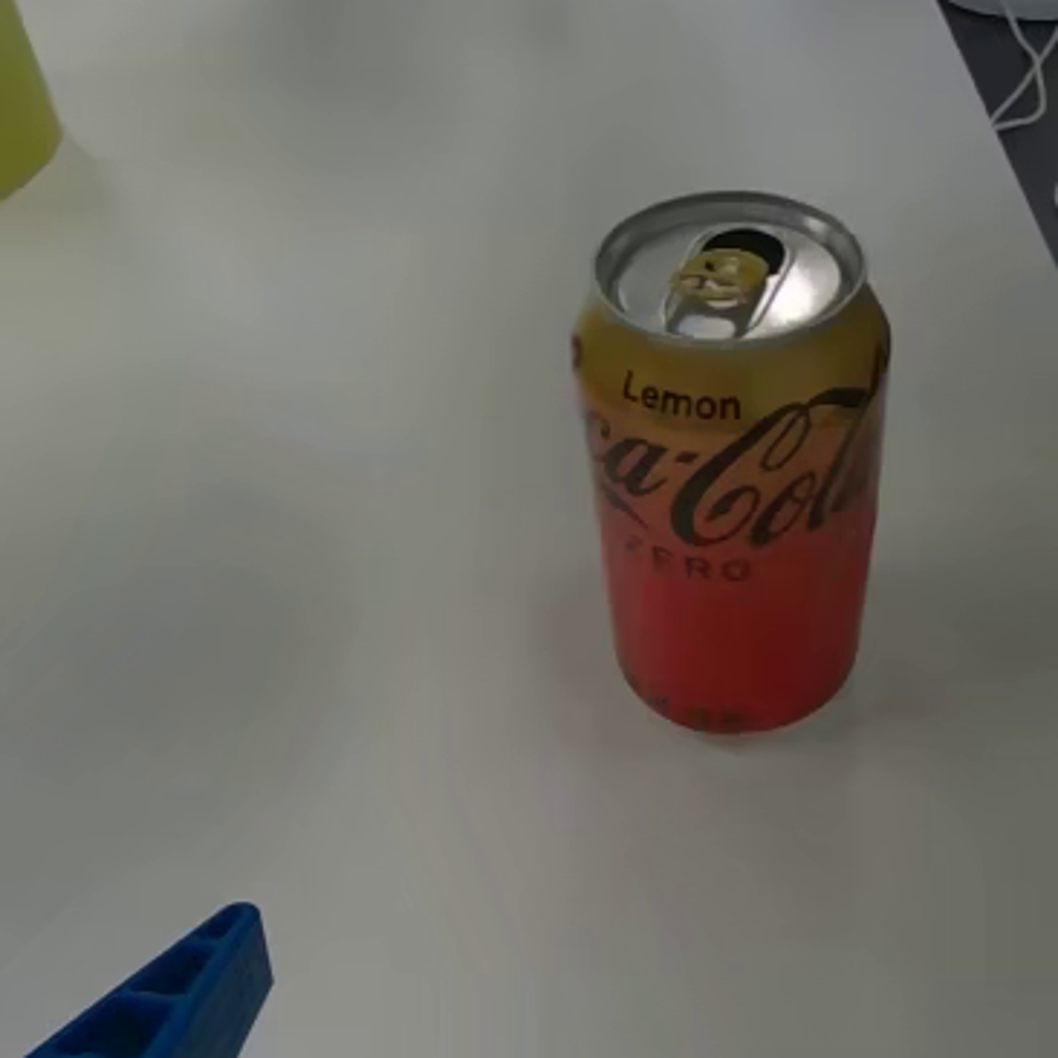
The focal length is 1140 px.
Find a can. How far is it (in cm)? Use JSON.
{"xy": [735, 394], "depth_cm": 21.2}
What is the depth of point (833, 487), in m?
0.236
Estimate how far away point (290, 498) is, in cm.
36.6
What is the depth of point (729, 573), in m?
0.245
